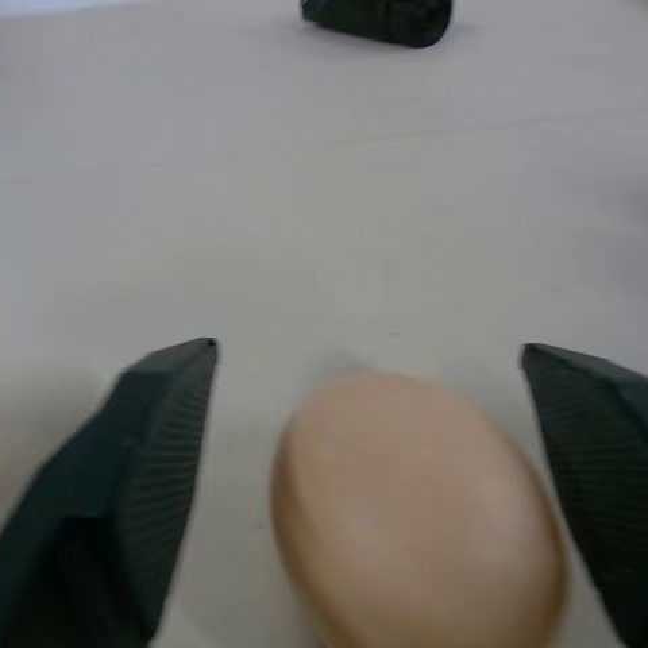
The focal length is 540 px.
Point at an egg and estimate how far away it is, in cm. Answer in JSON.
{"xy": [417, 533], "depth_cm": 7.4}
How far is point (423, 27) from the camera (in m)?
0.333
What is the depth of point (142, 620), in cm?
6.7
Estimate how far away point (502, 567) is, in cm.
7.3
